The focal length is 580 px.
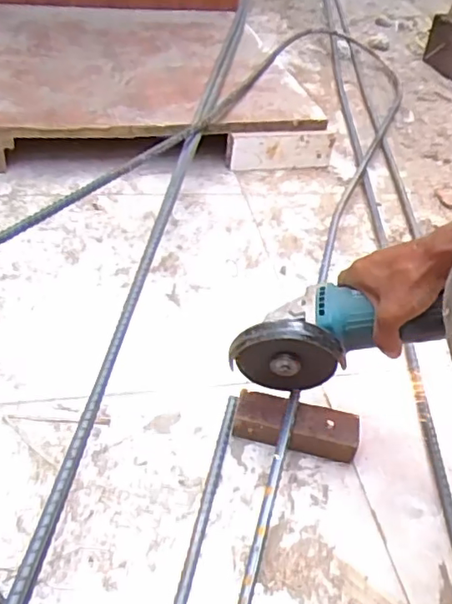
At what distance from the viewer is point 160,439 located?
1.898 feet

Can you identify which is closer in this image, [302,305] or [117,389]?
[302,305]

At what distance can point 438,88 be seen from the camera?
4.564ft

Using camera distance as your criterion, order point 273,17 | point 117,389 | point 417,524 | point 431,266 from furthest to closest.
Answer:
1. point 273,17
2. point 117,389
3. point 417,524
4. point 431,266

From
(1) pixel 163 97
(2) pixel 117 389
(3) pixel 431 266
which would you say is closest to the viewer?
(3) pixel 431 266

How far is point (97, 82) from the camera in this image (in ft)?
3.411

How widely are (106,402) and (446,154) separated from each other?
87.5 centimetres

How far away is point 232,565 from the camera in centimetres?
49.2

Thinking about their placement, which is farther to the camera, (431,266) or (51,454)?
(51,454)

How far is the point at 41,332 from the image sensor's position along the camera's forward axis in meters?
0.678

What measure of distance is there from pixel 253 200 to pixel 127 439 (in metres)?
0.518

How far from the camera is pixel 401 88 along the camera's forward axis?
4.522ft

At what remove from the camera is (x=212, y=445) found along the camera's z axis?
0.583 metres

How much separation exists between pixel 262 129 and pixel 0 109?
42.0 cm

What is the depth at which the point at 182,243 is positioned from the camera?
2.767ft

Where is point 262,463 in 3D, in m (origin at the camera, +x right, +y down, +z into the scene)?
(0.037, 0.163, 0.573)

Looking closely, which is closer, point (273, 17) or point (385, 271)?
point (385, 271)

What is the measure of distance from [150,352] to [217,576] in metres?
0.273

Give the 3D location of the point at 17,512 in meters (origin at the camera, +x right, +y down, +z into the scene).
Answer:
(-0.188, 0.190, 0.511)

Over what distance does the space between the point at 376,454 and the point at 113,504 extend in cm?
27.4

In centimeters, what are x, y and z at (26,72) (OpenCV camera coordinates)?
(-35.0, -40.0, 103.8)

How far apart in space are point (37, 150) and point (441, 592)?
2.668 ft

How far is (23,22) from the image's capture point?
47.14 inches
